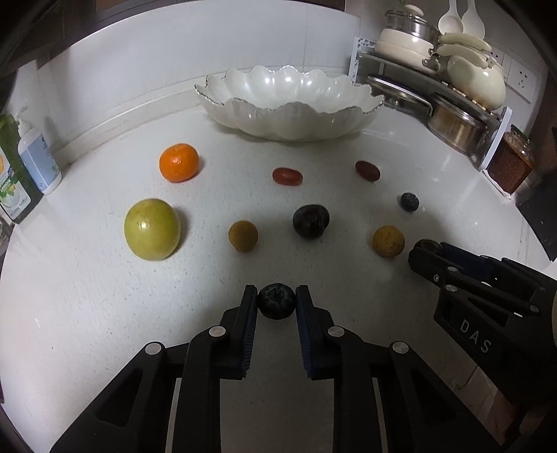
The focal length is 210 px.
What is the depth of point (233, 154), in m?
0.245
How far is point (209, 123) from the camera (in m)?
0.306
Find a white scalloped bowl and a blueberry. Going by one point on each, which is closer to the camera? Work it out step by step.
White scalloped bowl: pixel (292, 115), depth ≈ 19.2 cm
Blueberry: pixel (276, 300), depth ≈ 11.3 cm
Comparison: 11.3 < 19.2
Closer to the camera: blueberry
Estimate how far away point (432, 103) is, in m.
0.320
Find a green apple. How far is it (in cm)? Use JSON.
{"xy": [152, 229], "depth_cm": 13.3}
